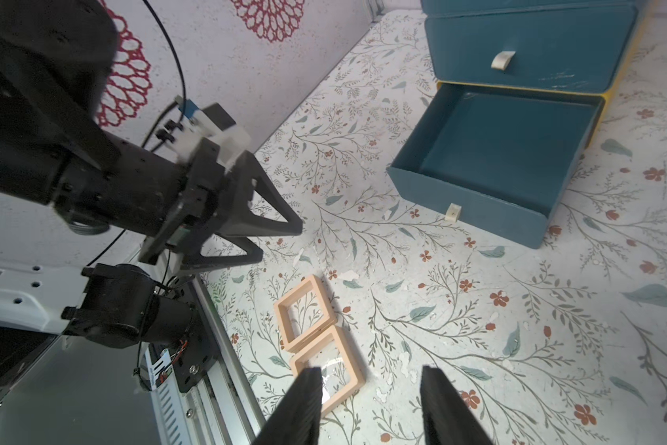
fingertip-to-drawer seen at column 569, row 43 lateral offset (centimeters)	17.6 right
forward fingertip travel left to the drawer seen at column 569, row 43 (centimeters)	22.1
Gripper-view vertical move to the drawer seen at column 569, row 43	up
